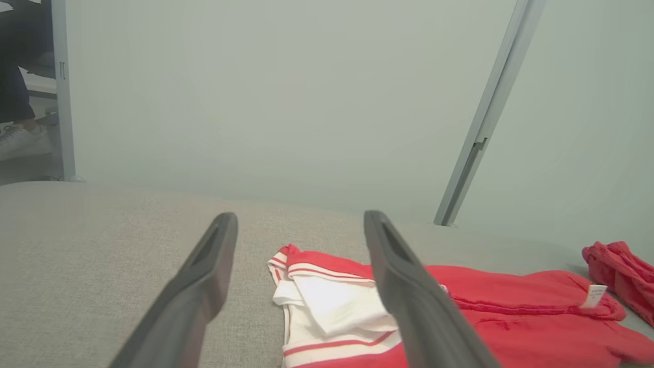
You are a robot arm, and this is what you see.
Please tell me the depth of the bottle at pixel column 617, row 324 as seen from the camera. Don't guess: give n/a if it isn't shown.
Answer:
n/a
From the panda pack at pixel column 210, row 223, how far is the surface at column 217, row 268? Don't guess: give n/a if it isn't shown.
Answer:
n/a
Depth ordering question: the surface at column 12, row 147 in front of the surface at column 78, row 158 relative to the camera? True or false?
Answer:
False
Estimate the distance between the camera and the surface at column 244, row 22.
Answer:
About 65.0 cm
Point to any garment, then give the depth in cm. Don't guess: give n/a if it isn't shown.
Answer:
column 531, row 344, 29.7 cm
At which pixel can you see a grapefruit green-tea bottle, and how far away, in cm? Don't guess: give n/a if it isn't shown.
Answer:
n/a
